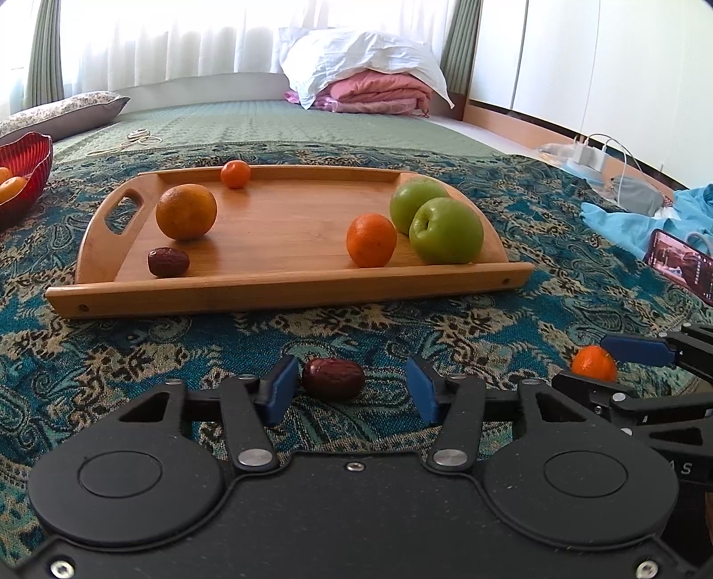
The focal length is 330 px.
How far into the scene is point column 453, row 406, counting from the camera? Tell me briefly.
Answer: Somewhere near 8.1 centimeters.
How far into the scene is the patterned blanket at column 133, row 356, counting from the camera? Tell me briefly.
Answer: Somewhere near 15.9 centimeters.
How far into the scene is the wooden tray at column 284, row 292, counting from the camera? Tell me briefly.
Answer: Somewhere near 20.2 centimeters.
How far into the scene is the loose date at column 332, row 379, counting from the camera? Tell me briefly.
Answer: Somewhere near 15.4 centimeters.
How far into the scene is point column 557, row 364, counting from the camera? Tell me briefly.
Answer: Somewhere near 19.3 centimeters.
